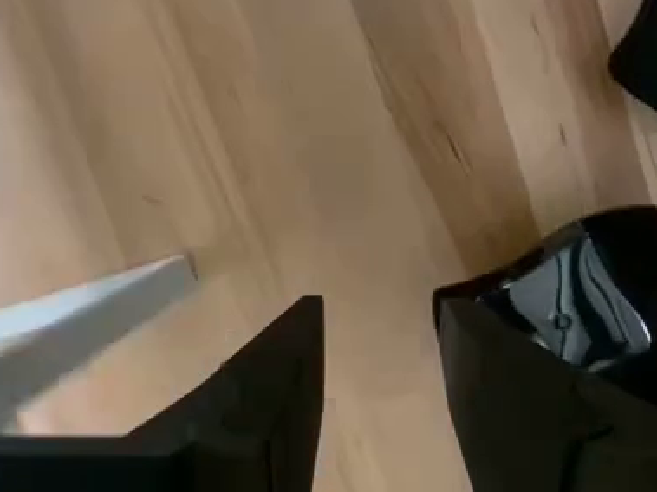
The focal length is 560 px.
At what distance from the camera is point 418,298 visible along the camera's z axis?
24.3cm

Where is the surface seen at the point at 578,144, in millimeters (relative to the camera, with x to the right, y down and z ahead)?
(99, -40, 220)

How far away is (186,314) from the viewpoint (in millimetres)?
263

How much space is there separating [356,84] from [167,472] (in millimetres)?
211

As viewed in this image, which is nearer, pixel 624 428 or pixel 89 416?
pixel 624 428

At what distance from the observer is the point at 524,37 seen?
215mm

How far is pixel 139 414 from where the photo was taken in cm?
27.7

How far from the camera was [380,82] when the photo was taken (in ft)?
0.745

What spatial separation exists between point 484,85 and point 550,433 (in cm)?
18.2

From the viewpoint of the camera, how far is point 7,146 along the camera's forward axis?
0.260 meters

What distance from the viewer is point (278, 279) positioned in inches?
9.90

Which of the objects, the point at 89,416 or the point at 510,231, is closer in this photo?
the point at 510,231

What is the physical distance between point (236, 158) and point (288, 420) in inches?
7.48

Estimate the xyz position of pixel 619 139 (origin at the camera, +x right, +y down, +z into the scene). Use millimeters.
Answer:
(115, -42, 217)

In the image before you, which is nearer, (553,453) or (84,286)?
(553,453)

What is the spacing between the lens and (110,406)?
279 mm

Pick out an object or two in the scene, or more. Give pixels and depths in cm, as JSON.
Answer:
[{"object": "wavy-edged plate", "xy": [597, 321], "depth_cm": 21.1}]

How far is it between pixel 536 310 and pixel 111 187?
19.0 centimetres
